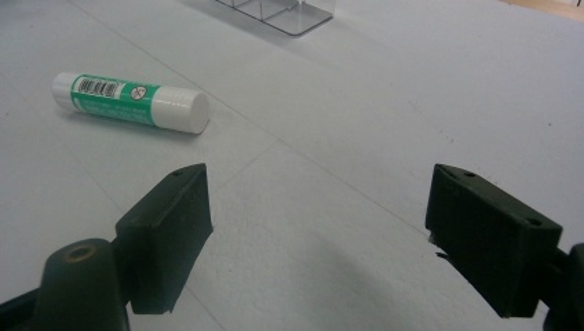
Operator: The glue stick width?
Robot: 0.9 in.
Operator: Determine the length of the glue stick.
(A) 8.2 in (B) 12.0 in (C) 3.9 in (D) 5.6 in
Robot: (C) 3.9 in
